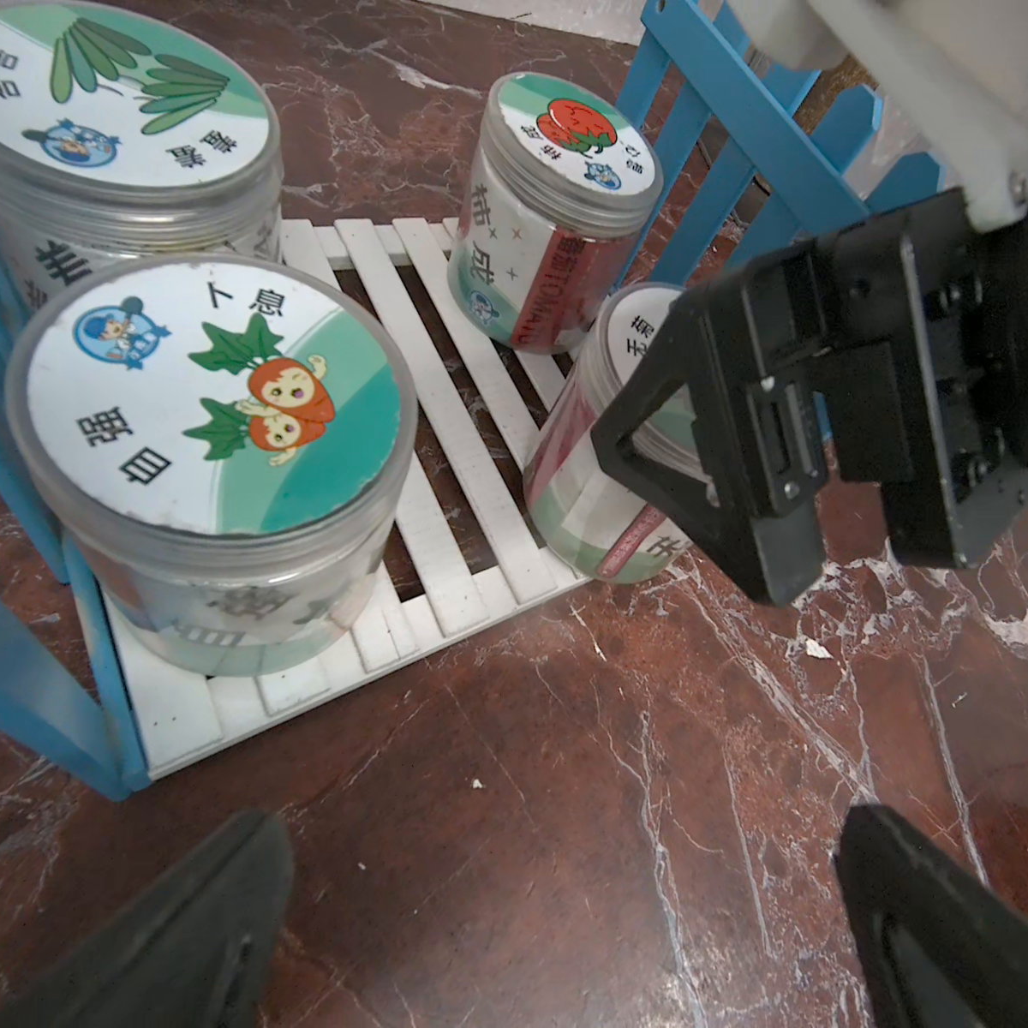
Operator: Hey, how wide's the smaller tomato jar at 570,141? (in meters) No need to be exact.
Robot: Roughly 0.08 m.
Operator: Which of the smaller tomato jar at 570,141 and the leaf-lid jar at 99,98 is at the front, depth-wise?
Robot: The leaf-lid jar.
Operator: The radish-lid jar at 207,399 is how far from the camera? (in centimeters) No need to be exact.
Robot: Roughly 13 cm.
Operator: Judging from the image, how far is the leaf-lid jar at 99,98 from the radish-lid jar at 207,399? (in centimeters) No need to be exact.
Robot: Roughly 10 cm.
